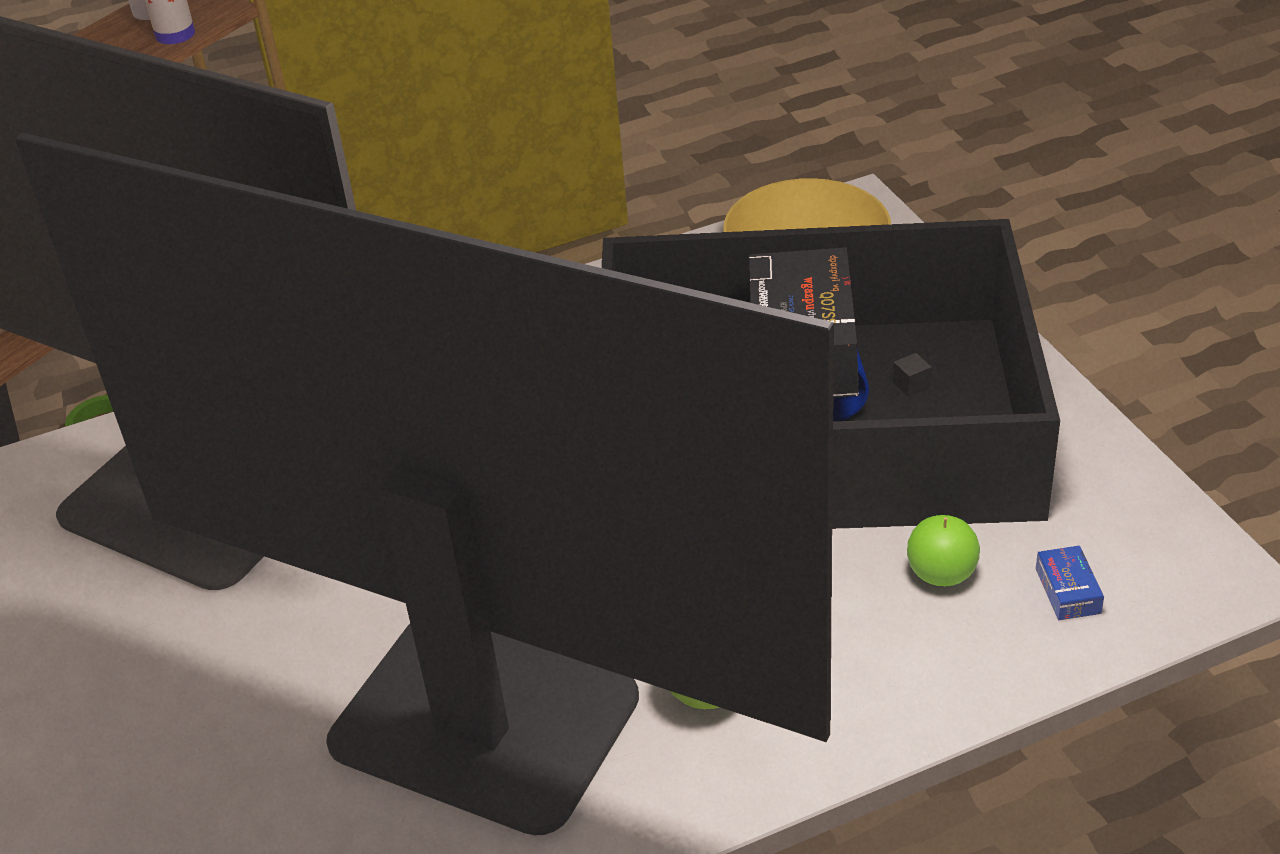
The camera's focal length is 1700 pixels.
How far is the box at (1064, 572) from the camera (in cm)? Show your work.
Real size ≈ 6.5 cm
Endpoints: (1054, 549), (1084, 616)
Apparent size = √((1084 − 1054)² + (616 − 549)²) = 73 px
Distance from the camera = focal length × real size / apparent size = 1700 × 6.5 / 73 = 151.4 cm
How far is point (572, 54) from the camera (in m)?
2.903
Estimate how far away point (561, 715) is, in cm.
138.5
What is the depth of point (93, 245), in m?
1.218
